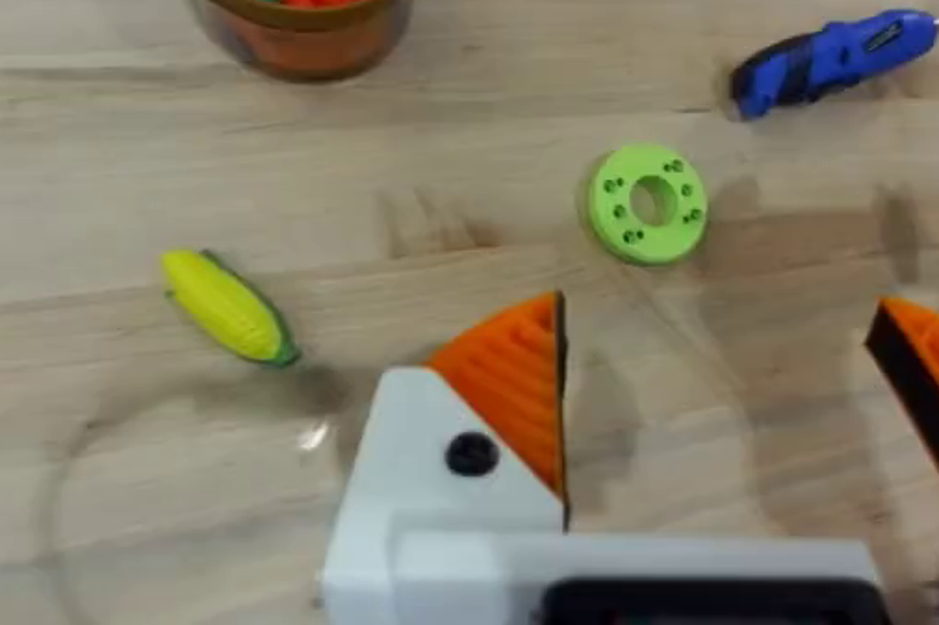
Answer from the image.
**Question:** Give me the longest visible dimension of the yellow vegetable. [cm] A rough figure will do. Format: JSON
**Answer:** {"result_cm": 9}

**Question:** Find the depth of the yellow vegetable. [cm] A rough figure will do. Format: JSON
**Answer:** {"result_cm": 38}

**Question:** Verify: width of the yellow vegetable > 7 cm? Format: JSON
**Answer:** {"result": false}

